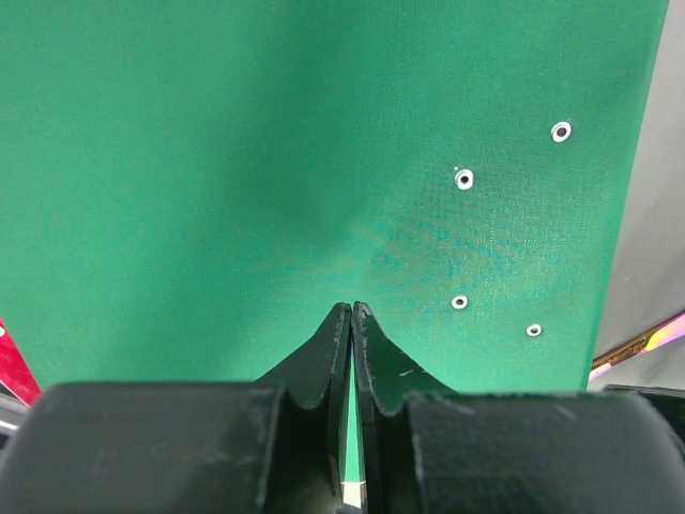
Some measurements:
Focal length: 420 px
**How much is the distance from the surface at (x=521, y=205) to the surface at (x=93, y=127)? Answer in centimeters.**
Around 16.2 cm, point to point.

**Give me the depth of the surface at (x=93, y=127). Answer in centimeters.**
15.5 cm from the camera.

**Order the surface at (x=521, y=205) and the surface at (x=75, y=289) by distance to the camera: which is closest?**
It's the surface at (x=521, y=205).

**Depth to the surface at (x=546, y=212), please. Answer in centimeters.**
I'd estimate 15.3 cm.

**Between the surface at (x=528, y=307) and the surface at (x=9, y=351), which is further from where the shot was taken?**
That's the surface at (x=9, y=351).

